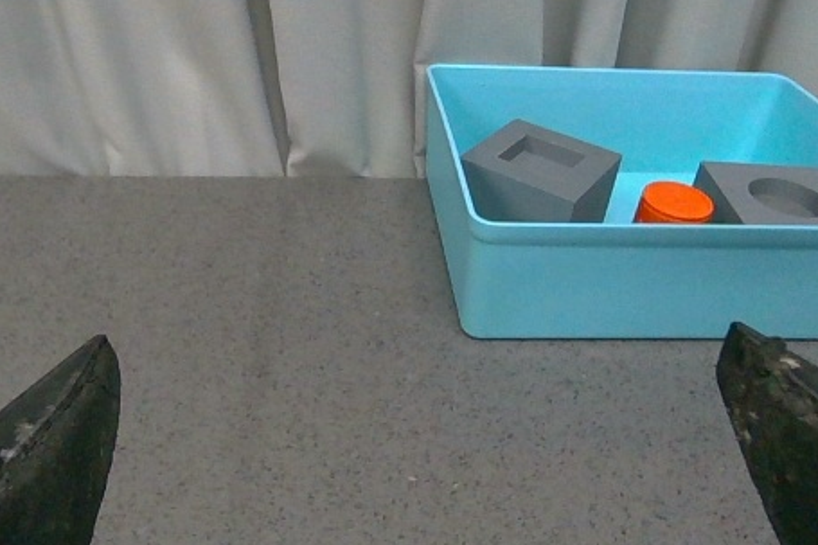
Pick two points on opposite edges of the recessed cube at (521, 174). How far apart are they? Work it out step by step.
Actual size ≈ 11.4 cm
Endpoints: (462, 157), (609, 200)
Size in the image = √((609 − 462)² + (200 − 157)²) = 153 px
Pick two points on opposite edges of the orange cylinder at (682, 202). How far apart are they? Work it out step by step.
Actual size ≈ 4.8 cm
Endpoints: (641, 201), (713, 204)
Size in the image = √((713 − 641)² + (204 − 201)²) = 72 px
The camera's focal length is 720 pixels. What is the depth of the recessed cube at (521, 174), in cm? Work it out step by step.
Depth = focal length × actual size / size in the image = 720 × 11.4 / 153 = 53.6 cm
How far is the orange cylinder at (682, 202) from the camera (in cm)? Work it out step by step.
Depth = focal length × actual size / size in the image = 720 × 4.8 / 72 = 48.0 cm
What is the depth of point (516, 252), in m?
0.430
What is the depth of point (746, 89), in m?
0.630
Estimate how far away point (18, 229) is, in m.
0.582
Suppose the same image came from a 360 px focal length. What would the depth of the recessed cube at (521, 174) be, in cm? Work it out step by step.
Depth = focal length × actual size / size in the image = 360 × 11.4 / 153 = 26.8 cm
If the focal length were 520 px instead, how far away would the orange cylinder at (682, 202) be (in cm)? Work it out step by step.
Depth = focal length × actual size / size in the image = 520 × 4.8 / 72 = 34.7 cm
